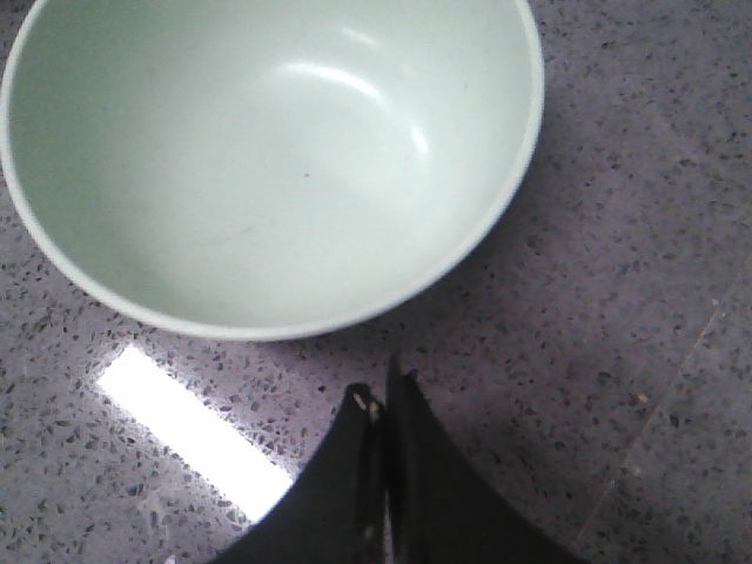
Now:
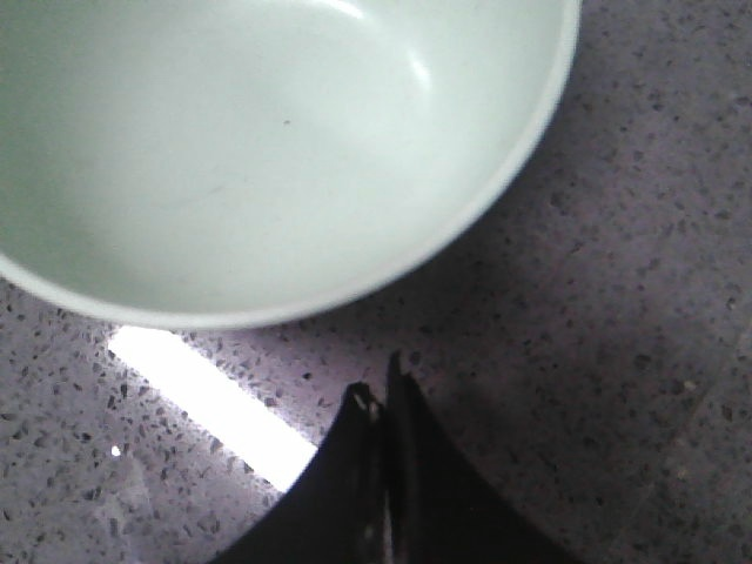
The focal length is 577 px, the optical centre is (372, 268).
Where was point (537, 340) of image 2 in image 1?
[516, 359]
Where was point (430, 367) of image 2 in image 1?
[426, 381]
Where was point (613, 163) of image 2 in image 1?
[579, 213]
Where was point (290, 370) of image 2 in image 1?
[307, 384]
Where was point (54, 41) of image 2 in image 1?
[119, 108]
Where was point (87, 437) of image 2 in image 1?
[132, 440]
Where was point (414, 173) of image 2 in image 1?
[413, 218]
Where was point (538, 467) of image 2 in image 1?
[517, 466]
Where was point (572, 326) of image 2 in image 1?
[545, 347]
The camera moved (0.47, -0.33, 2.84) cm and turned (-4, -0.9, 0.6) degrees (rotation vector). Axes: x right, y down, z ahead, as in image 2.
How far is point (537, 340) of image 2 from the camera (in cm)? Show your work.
Match in image 1: (516, 359)
Lens distortion: small
With the camera's turn undone = (516, 359) rotated by (4, 0.9, -0.6) degrees = (525, 317)
Disparity in y = 317 - 340 = -23 px
Pixels from centre = 317 - 268 = 49 px
Depth = (focal length * move down - pixels from centre * move ahead) / disparity = (577 * (-0.33) - 49 * 2.84) / (-23) = (-190.41 - 139.16) / (-23) = -329.57 / (-23) = 14.3 cm
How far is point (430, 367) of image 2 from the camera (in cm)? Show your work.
Match in image 1: (426, 381)
Lens distortion: small
With the camera's turn undone = (426, 381) rotated by (4, 0.9, -0.6) degrees = (435, 339)
Disparity in y = 339 - 367 = -28 px
Pixels from centre = 339 - 268 = 71 px
Depth = (focal length * move down - pixels from centre * move ahead) / disparity = (577 * (-0.33) - 71 * 2.84) / (-28) = (-190.41 - 201.64) / (-28) = -392.05 / (-28) = 14.0 cm
